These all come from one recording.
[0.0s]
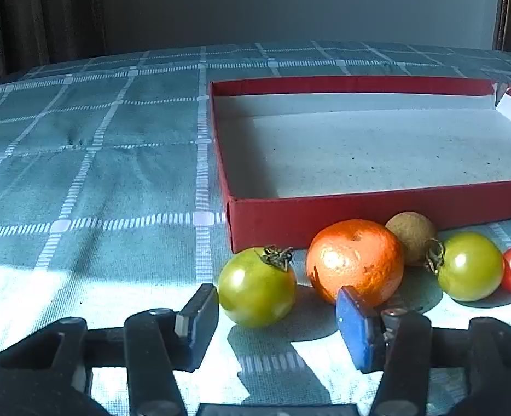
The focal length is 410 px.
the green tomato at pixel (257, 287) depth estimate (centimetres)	14.8
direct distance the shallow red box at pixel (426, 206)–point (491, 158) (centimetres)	14.8
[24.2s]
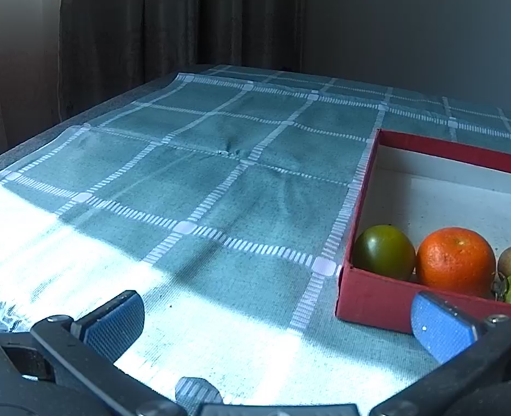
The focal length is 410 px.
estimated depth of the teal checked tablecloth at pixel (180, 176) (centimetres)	31.1
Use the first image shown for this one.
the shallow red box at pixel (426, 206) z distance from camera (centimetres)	20.3
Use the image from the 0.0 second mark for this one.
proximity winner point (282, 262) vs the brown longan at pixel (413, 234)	point (282, 262)
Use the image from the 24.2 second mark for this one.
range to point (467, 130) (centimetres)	43.9
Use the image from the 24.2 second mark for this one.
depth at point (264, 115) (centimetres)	44.1
